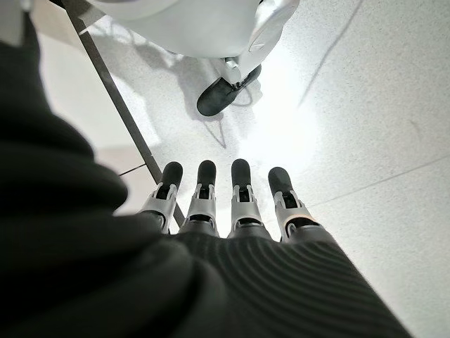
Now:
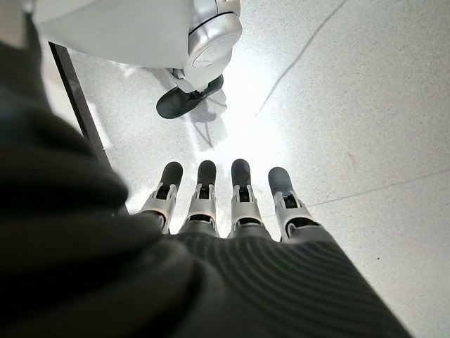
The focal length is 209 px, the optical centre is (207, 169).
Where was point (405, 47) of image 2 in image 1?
out of view
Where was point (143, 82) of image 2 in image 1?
[180, 83]
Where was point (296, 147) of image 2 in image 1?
[350, 123]
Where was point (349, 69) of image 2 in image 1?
[399, 29]
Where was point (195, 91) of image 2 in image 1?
[237, 83]
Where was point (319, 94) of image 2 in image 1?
[369, 61]
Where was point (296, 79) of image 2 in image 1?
[341, 49]
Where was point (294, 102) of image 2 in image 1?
[342, 75]
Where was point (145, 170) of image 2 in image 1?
[193, 170]
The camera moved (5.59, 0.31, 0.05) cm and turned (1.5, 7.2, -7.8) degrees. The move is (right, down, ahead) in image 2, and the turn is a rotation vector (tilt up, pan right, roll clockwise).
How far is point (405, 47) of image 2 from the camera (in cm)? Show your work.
In image 1: out of view, so can't triangulate
Estimated depth ~ 49.9 cm
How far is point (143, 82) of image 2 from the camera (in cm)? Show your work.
In image 1: (180, 83)
Lens distortion: small
Without the rotation = (180, 83) rotated by (-1.5, -7.2, 7.8) degrees = (165, 83)
Parallax in x = 165 - 143 = 22 px
Pixels from centre = 165 - 207 = -42 px
Depth = (focal length * move right - pixels from centre * move ahead) / parallax = (209 * 5.59 - (-42) * 0.05) / 22 = (1168.31 - (-2.1)) / 22 = 1170.41 / 22 = 53.2 cm
